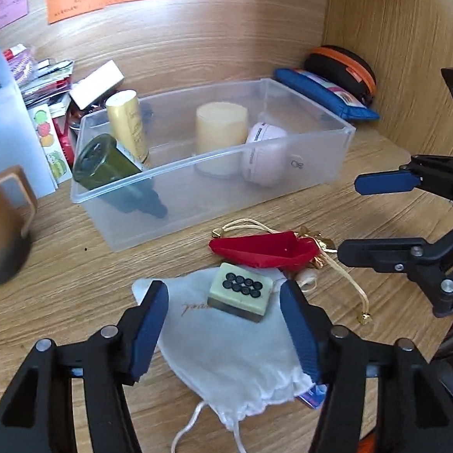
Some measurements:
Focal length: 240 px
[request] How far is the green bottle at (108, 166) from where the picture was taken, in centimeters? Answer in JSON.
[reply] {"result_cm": 13.8}
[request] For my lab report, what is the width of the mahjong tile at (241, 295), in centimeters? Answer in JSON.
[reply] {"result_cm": 3.5}
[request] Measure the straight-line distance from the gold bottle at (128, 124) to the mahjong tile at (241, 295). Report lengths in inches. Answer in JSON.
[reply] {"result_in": 6.3}
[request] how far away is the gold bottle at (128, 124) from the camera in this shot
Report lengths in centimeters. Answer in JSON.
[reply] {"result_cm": 17.4}
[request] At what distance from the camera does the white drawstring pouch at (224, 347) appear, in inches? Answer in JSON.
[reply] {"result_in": 4.5}
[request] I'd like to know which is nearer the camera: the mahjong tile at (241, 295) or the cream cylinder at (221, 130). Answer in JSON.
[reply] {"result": "mahjong tile"}
